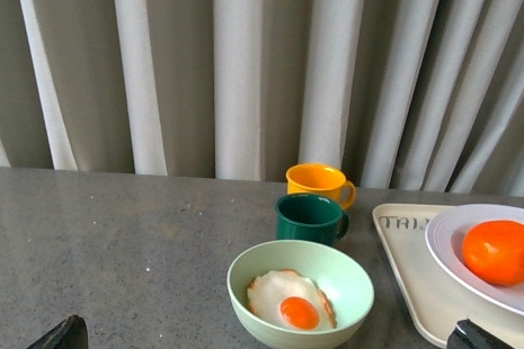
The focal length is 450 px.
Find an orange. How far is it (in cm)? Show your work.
Pixel: (500, 248)
Edge pixels: (502, 220), (502, 285)
Span in the image = 285 − 220 = 65 px
Physical span ≈ 7.1 cm
Depth = focal length × physical span ÷ span in the image = 450 × 7.1 ÷ 65 = 49.2 cm
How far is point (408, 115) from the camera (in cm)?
64.7
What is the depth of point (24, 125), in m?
0.717
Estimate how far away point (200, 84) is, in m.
0.664
